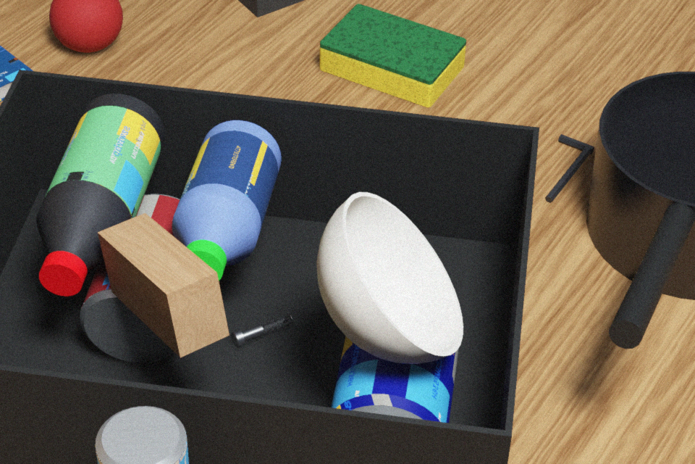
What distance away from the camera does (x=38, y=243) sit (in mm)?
1182

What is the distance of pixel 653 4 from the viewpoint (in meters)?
1.46

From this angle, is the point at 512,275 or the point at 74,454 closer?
the point at 74,454

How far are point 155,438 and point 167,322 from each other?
106 millimetres

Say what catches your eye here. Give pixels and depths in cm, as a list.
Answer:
- sponge [392, 55]: 132.9 cm

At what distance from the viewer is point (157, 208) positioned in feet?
3.63

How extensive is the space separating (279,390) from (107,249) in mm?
165

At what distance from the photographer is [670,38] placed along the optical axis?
1413 mm

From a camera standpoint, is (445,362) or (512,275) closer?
(445,362)

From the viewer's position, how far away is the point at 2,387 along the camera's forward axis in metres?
0.94

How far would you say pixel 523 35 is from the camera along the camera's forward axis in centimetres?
141.1

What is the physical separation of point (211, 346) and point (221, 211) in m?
0.12

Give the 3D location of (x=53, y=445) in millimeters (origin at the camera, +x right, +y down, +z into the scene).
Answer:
(-190, 138, 971)

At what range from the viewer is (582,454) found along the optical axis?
3.423ft

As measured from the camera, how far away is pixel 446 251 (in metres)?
1.19

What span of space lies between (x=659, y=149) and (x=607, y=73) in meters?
0.13

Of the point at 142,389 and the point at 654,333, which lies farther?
the point at 654,333

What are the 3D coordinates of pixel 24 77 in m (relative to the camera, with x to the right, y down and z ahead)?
(-0.248, -0.118, 1.154)
